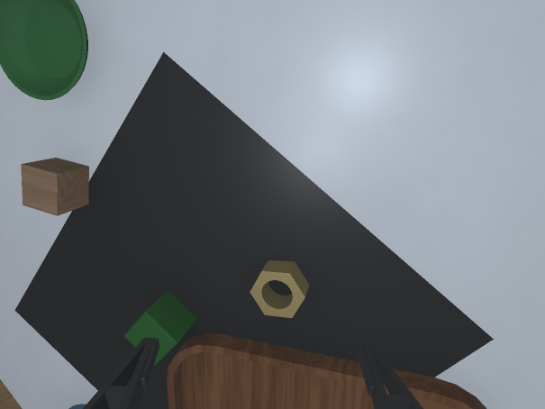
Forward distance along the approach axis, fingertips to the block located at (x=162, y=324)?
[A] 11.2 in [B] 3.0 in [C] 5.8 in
[B] 3.0 in
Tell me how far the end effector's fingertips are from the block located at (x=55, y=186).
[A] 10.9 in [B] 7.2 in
[B] 7.2 in
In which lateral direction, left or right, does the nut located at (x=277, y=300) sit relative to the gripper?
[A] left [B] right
[B] right
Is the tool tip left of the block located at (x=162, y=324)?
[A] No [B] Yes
[A] No
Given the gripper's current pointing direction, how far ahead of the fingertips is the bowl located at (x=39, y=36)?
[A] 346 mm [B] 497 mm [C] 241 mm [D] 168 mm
[D] 168 mm
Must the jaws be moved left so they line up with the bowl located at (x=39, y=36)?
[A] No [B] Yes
[B] Yes
